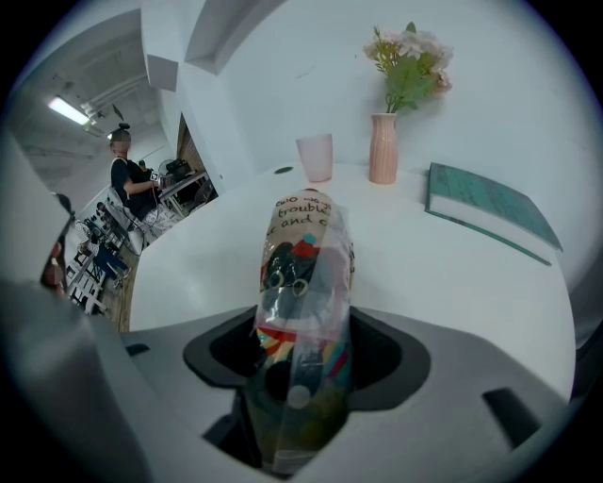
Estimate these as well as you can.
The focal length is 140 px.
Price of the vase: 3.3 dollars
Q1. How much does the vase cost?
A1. The vase costs 3.3 dollars.

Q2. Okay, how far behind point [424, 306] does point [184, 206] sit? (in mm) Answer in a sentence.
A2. Point [184, 206] sits 2299 mm further back.

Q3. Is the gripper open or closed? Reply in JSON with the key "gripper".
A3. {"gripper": "closed"}

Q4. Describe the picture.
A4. A gripper's view of a white table with a pink cup, a vase of flowers and a green book, with a wrapped item up close and a person seated in the room behind.

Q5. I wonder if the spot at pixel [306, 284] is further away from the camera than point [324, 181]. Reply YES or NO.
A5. NO

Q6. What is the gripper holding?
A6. A colourful printed item in clear wrapping

